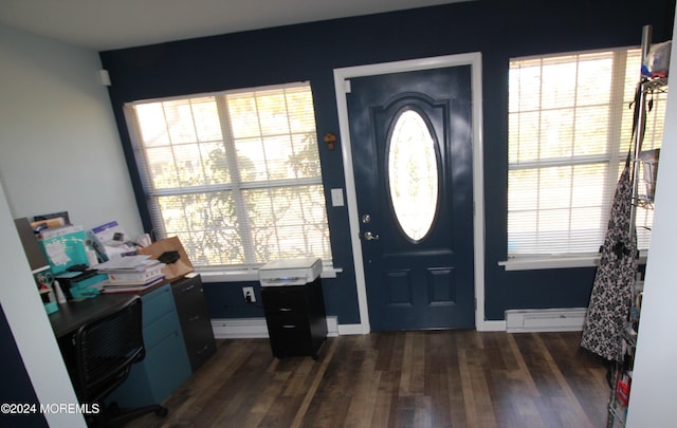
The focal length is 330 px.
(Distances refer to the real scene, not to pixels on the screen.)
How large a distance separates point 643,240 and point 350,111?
2391 mm

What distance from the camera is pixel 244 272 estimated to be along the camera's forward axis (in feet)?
9.57

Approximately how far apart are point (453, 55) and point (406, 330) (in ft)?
7.20

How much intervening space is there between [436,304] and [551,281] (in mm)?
894

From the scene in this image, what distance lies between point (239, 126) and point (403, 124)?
4.31 feet

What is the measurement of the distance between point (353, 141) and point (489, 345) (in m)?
1.89

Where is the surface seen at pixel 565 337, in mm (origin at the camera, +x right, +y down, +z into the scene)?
(1744, 951, 2523)

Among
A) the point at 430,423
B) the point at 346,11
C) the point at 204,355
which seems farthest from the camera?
the point at 204,355

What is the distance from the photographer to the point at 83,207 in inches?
95.6

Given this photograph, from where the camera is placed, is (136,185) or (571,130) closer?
(571,130)

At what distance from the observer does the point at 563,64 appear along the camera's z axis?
7.39ft

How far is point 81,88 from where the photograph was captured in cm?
251

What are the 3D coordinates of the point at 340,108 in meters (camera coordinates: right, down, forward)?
(0.01, -0.81, 2.50)

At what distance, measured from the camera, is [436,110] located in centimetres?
246

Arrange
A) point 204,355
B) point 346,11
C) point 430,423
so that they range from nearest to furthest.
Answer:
point 430,423
point 346,11
point 204,355

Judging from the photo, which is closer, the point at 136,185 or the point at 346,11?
the point at 346,11

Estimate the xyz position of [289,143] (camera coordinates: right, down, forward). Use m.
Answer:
(-0.40, -0.57, 2.64)

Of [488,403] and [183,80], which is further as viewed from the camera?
[183,80]

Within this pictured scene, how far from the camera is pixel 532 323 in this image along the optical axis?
2621mm

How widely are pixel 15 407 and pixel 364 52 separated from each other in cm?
256

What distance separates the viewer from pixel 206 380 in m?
2.46

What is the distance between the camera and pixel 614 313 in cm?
205

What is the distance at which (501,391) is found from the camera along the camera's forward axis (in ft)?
6.72
